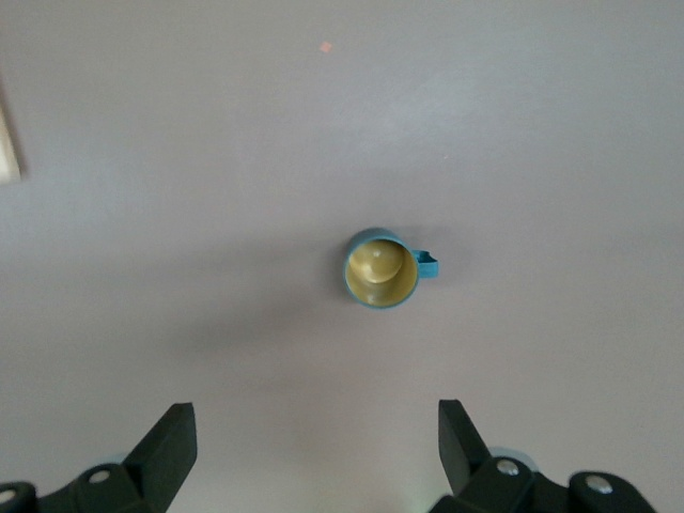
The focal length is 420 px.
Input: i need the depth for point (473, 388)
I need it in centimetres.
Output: Approx. 57.7 cm
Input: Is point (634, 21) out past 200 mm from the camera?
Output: Yes
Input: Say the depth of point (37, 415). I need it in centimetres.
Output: Approx. 60.3 cm
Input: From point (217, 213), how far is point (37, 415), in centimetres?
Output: Approx. 41.4 cm
